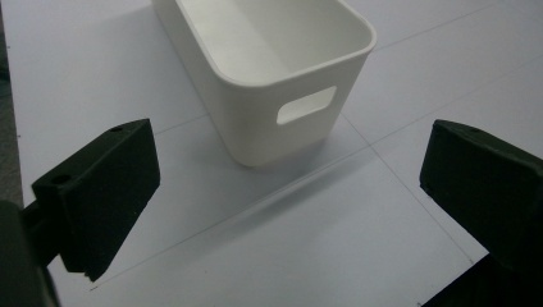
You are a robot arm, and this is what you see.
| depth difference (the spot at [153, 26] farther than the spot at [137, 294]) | 5in |
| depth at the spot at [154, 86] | 10in |
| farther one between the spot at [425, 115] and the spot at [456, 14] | the spot at [456, 14] |
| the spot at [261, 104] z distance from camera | 6in |
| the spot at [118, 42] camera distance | 11in |
